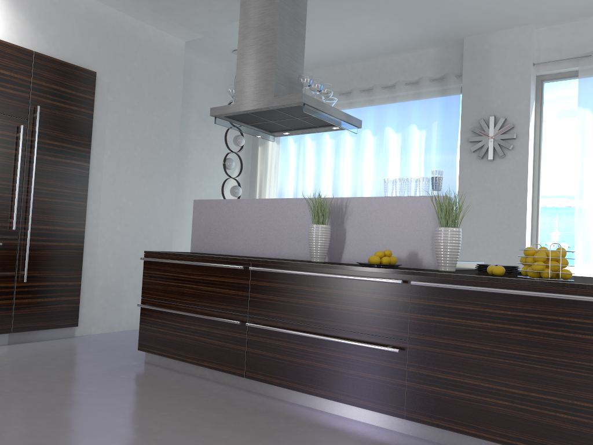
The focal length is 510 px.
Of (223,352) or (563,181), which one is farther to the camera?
(563,181)

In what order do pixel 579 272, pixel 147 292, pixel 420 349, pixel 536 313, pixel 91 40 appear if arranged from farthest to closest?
pixel 579 272, pixel 91 40, pixel 147 292, pixel 420 349, pixel 536 313

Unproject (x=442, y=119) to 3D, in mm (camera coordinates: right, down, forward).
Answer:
(1757, -1240, 6196)

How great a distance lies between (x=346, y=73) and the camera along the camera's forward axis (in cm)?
714

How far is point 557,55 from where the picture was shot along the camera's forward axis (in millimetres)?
5558

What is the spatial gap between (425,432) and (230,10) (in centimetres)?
413

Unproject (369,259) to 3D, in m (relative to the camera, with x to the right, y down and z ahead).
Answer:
(0.43, 0.22, 3.02)

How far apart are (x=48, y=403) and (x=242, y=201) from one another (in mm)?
1918

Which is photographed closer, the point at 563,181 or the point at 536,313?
the point at 536,313

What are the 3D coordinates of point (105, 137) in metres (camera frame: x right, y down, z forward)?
(-1.87, -0.84, 5.03)

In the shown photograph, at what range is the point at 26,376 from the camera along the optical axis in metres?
3.39

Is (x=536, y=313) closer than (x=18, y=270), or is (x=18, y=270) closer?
(x=536, y=313)

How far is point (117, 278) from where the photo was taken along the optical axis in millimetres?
5164

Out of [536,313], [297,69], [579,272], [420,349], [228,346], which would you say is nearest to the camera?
[536,313]

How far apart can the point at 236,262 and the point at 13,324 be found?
7.36 ft

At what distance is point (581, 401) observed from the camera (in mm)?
2181

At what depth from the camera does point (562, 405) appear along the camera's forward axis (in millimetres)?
2223

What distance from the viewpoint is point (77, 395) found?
304cm

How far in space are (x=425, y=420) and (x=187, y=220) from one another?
505cm

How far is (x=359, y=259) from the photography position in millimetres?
3390

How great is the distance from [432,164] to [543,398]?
430 centimetres

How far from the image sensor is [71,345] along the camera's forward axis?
4400 mm

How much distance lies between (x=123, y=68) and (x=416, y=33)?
332 cm
